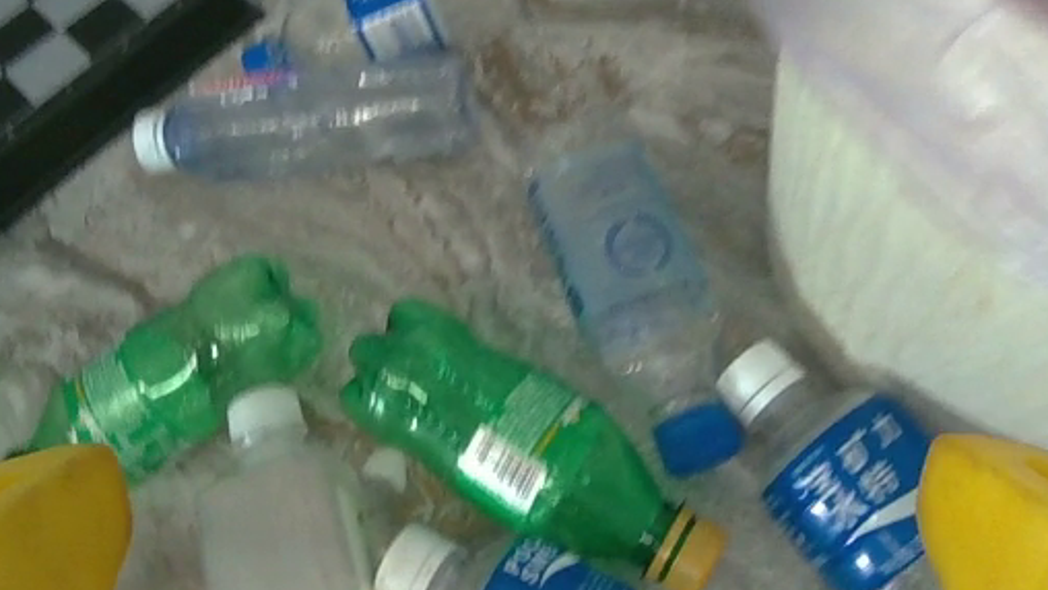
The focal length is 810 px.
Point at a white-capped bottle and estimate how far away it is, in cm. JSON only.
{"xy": [836, 454], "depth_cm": 27.6}
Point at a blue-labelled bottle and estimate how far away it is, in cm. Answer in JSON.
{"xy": [621, 248], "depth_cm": 33.5}
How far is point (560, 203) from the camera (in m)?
0.354
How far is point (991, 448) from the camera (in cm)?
8.4
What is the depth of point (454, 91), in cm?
40.6
